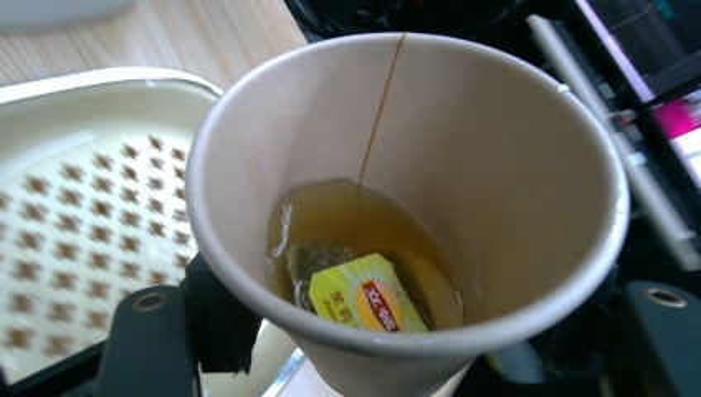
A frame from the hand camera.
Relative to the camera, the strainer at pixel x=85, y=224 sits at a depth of 0.14 m.
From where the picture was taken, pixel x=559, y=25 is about 1.47 m away.
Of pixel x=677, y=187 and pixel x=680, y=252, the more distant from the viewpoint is pixel x=677, y=187.
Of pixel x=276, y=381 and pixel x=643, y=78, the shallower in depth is pixel x=276, y=381.
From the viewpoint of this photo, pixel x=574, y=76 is 1.31 m away.
